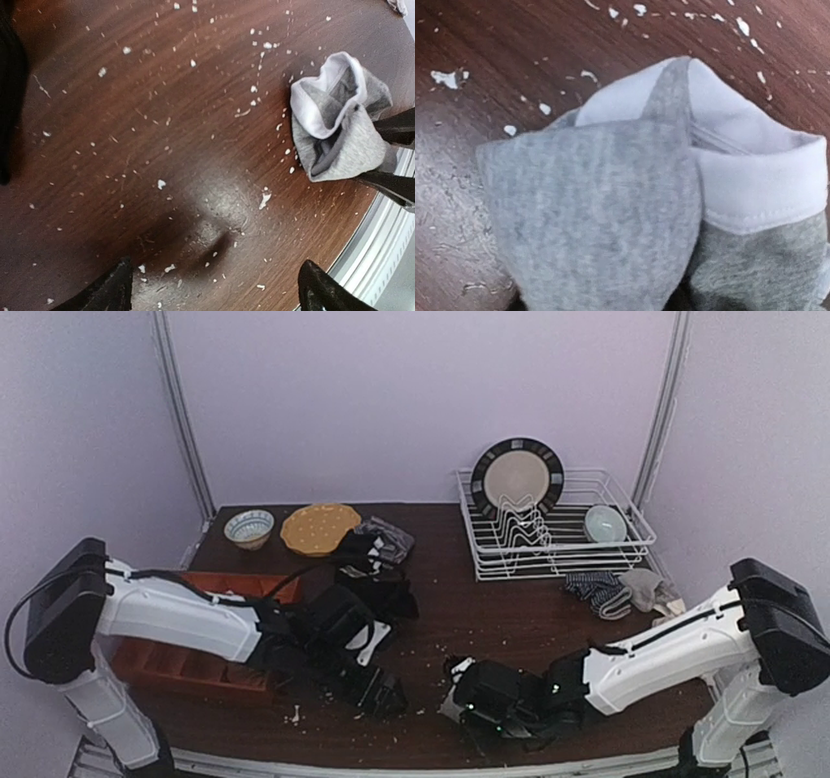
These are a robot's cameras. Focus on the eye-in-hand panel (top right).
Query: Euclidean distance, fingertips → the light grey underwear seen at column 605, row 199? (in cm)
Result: The gap from the gripper tips to the light grey underwear seen at column 605, row 199 is around 4.0 centimetres.
